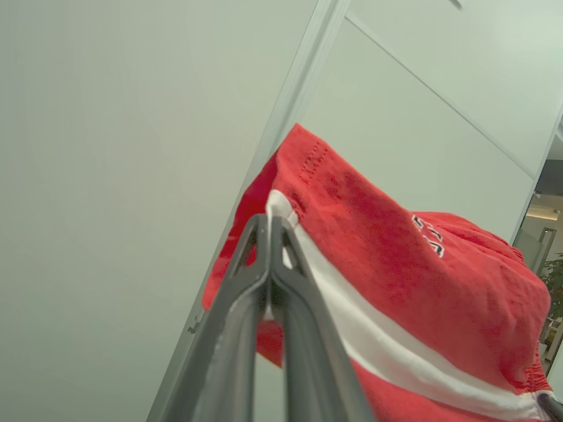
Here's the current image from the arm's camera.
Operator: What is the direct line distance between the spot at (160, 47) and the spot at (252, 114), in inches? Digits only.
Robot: 7.9
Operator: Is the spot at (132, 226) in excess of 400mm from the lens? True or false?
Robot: True.
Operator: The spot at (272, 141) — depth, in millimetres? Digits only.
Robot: 668
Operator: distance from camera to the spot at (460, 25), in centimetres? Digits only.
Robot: 75.8
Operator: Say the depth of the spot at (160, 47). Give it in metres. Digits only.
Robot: 0.536
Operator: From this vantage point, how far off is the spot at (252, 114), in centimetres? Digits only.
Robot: 63.9
